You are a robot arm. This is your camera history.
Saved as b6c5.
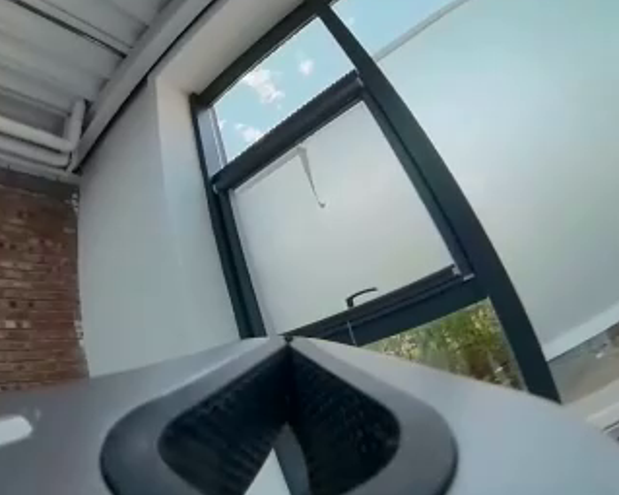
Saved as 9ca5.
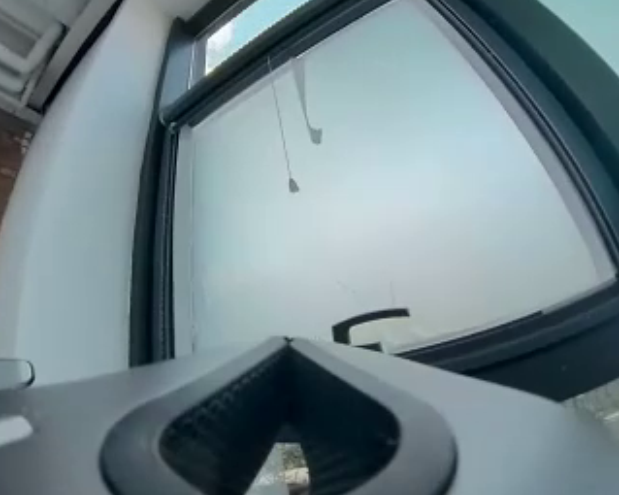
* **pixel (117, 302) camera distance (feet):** 1.9
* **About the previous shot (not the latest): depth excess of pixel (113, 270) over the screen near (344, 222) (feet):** 0.8
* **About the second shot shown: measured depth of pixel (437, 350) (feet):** 1.1
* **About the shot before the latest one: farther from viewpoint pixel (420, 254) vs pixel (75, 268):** pixel (75, 268)
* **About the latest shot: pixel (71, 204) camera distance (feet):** 1.7
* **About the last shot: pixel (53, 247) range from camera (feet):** 1.5
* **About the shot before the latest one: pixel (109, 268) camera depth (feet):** 4.4
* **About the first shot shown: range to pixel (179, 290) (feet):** 3.3
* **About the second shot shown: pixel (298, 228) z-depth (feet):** 1.8
